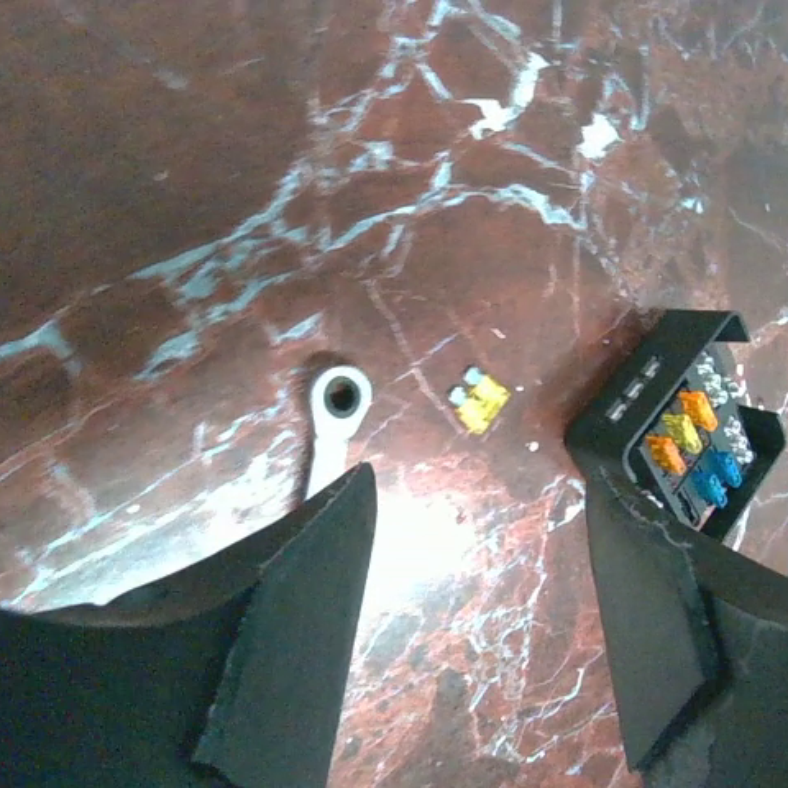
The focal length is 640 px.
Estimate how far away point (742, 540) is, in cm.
35.5
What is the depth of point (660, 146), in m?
0.27
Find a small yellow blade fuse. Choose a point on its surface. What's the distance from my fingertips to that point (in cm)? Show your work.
Where the fingertips would meet: at (456, 473), depth: about 15.0 cm
Small yellow blade fuse: at (478, 403), depth: about 23.1 cm
Forward = object depth - fingertip depth = 23.1 - 15.0 = 8.1 cm
Right of the fingertips: about 0.5 cm
Down from the fingertips: about -1.5 cm
Straight-line distance = sqrt(forward^2 + right^2 + down^2) = sqrt(8.1^2 + 0.5^2 + (-1.5)^2) = 8.3 cm
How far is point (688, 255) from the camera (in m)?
0.29
